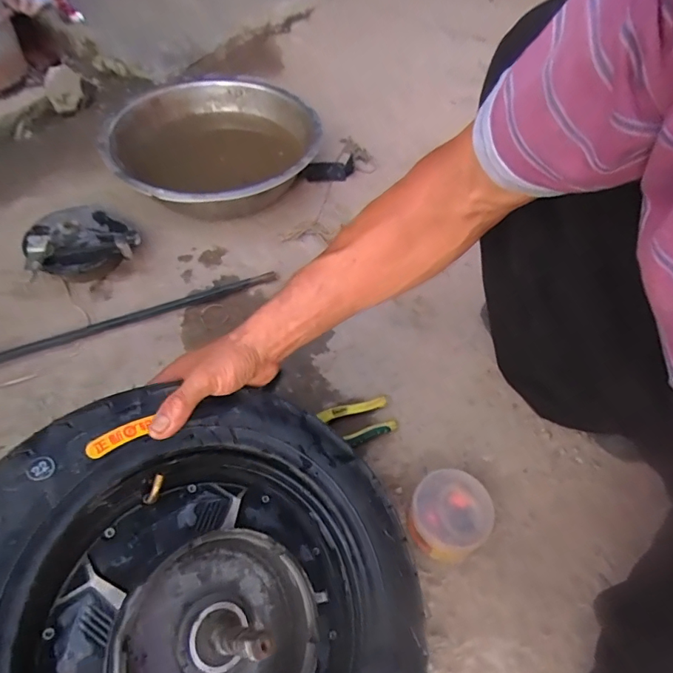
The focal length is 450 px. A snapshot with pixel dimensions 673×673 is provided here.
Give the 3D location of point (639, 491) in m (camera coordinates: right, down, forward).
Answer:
(0.367, 0.188, 0.543)

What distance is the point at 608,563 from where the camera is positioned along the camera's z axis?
1.647 ft

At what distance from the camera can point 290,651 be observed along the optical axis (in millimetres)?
361

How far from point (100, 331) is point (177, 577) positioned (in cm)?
42.8

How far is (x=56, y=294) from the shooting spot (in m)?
0.710

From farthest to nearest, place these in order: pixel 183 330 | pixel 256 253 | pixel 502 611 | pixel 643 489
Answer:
pixel 256 253 → pixel 183 330 → pixel 643 489 → pixel 502 611

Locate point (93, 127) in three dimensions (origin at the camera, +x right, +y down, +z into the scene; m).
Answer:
(-0.544, -0.468, 1.005)

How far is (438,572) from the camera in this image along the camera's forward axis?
496mm

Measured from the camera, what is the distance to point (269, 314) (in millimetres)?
420

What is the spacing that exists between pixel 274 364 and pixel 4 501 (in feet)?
0.748

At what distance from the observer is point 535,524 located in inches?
20.72

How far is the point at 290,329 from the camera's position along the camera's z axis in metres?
0.426

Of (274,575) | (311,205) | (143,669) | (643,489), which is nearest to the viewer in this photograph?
(143,669)

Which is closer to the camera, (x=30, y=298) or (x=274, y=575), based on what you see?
(x=274, y=575)

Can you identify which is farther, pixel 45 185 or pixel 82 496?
pixel 45 185

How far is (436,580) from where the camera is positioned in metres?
0.493

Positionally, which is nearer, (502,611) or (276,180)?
(502,611)

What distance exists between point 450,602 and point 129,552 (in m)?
0.337

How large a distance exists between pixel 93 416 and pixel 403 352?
1.377 feet

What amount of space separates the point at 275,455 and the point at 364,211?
23.9 centimetres

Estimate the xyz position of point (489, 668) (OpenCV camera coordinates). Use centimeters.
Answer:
(15.4, 33.5, 45.1)

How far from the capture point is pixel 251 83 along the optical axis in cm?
94.3

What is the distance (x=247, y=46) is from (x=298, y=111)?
0.443 meters
